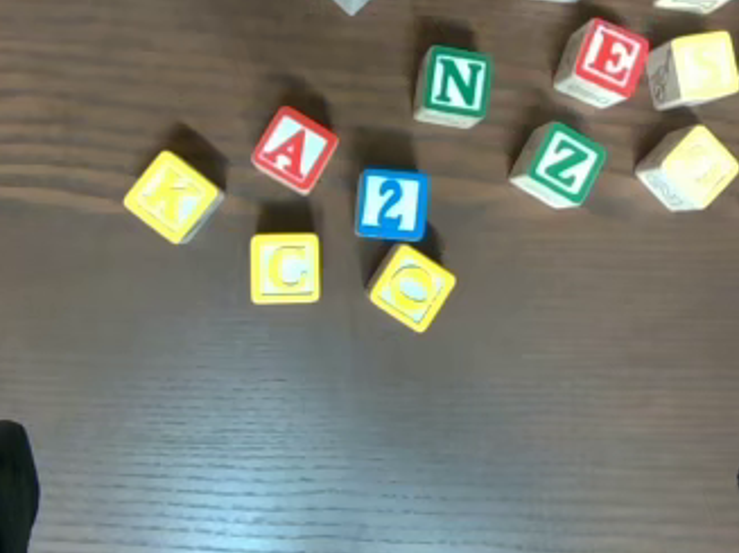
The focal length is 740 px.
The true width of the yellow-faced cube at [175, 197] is 3 centimeters.
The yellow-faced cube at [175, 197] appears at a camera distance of 32 centimeters.
